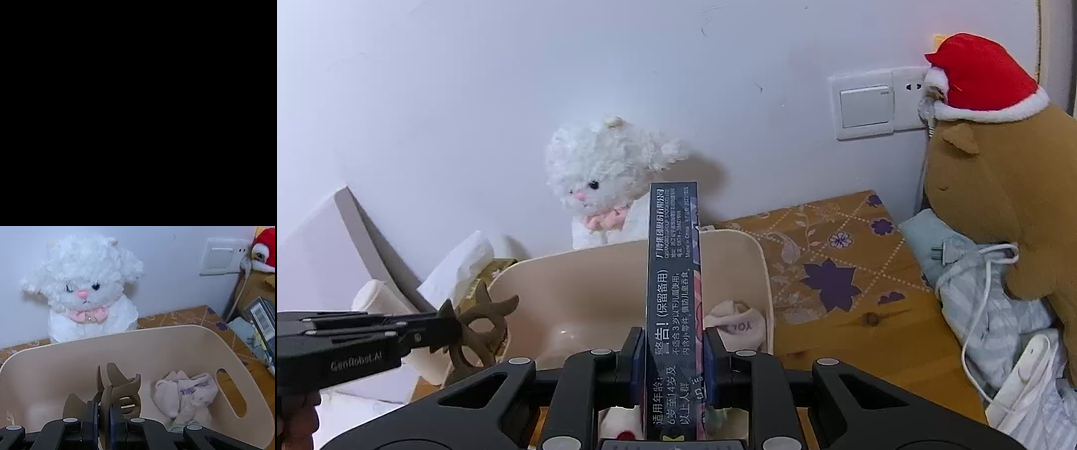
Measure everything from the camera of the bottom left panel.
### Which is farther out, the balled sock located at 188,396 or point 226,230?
Point 226,230.

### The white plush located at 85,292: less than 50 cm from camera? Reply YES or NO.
YES.

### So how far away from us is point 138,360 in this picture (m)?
Approximately 0.37 m.

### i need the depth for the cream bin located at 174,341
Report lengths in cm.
Approximately 37 cm.

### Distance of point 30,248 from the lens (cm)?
Approximately 34 cm.

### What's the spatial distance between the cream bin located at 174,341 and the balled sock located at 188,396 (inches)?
Approximately 3 in.

